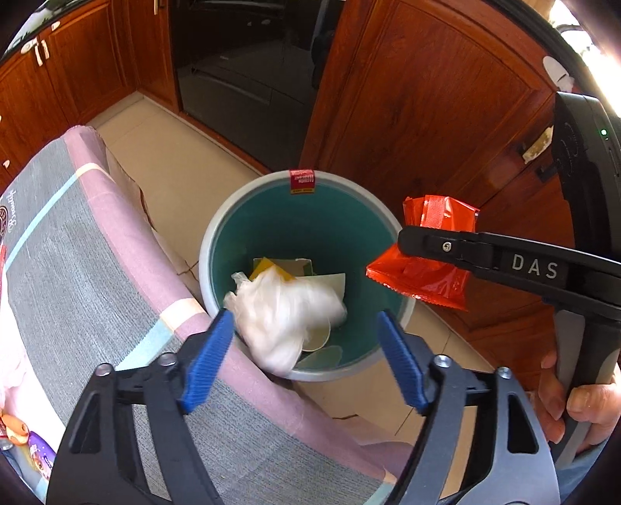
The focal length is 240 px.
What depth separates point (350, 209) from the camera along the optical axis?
1.007ft

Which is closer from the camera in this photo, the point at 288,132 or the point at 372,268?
the point at 372,268

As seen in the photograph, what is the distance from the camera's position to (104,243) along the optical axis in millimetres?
144

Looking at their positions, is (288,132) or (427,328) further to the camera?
(427,328)

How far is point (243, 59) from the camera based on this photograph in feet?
1.326

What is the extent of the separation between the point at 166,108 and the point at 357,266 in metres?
1.018

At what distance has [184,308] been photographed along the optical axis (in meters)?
0.148

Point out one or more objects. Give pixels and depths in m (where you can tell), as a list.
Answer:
- crumpled white plastic bag (283,310)
- round teal trash bin (248,206): 0.269 m
- wrapper (434,279): 0.143 m

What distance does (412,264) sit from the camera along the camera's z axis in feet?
0.481

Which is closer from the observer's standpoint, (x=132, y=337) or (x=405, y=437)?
(x=132, y=337)

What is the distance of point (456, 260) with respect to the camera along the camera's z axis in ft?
0.352

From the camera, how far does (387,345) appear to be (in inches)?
3.71

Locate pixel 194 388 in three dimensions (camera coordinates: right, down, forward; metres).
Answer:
(-0.035, 0.044, 0.062)

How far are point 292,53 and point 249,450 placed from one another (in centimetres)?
55.4

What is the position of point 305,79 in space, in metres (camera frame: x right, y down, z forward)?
(0.003, -0.336, 0.374)

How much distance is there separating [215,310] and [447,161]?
398mm

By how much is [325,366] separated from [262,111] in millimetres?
566

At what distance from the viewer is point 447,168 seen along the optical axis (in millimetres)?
333
